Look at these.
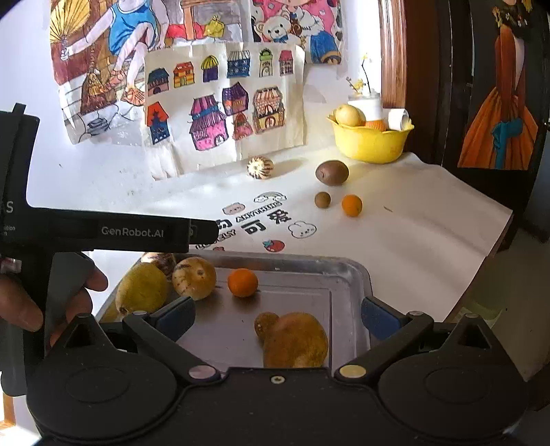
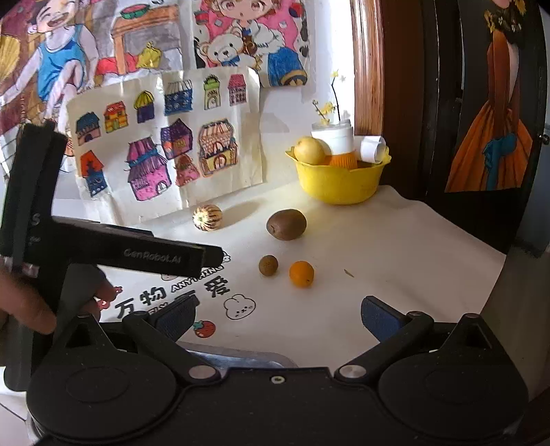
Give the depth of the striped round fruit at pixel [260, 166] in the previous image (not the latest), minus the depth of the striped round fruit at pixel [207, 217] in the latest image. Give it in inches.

2.6 in.

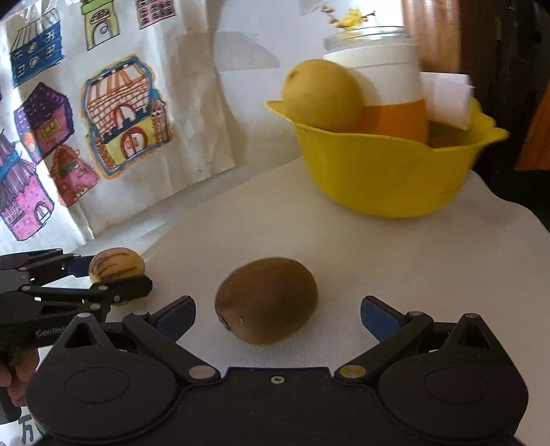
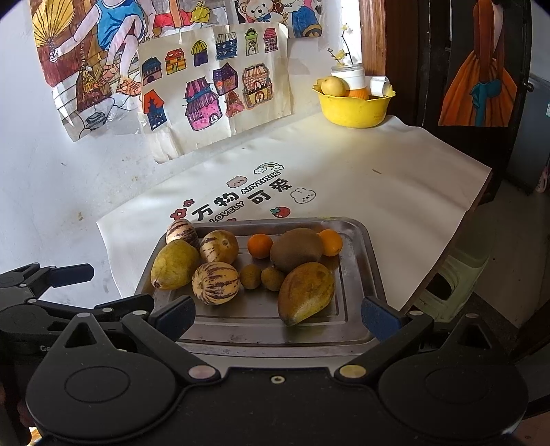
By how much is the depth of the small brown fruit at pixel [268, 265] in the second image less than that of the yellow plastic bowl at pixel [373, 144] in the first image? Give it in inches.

5.8 in.

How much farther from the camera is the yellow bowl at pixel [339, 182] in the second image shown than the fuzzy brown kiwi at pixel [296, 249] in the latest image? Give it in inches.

6.3 in.

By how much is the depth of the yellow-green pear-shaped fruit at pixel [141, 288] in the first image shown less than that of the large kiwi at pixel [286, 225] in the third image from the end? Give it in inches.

6.5 in.

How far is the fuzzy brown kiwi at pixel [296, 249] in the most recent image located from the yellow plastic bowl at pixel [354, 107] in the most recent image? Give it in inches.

16.3 in.

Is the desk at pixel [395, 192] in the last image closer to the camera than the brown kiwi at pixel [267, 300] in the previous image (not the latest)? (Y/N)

N.

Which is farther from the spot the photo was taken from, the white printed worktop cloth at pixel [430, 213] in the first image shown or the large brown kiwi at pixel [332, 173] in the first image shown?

The large brown kiwi.

